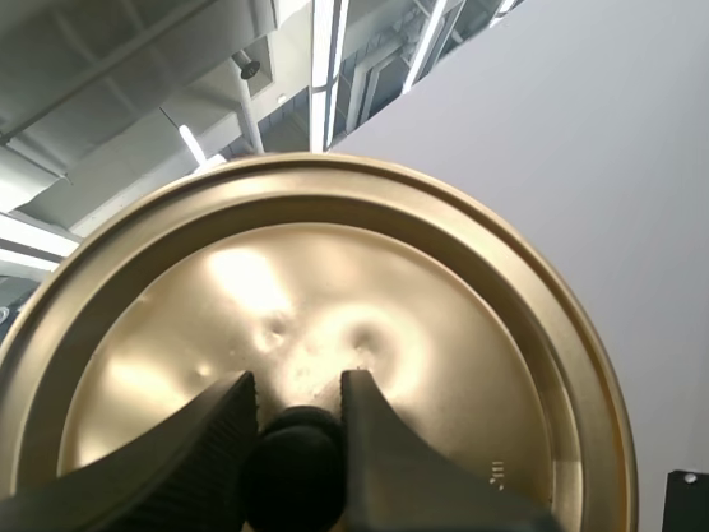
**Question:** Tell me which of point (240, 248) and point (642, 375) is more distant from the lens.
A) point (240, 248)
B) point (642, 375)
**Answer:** B

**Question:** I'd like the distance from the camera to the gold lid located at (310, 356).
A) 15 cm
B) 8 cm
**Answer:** A

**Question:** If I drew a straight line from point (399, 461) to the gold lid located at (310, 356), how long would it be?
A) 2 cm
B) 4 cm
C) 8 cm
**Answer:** C

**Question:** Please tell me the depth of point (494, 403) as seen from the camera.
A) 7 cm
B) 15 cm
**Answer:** B

